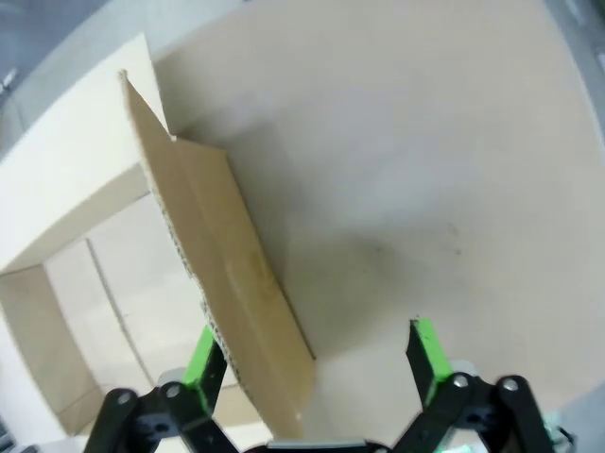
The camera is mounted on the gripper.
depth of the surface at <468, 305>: 0.320 meters
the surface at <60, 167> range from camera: 0.285 meters
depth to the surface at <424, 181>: 0.313 meters
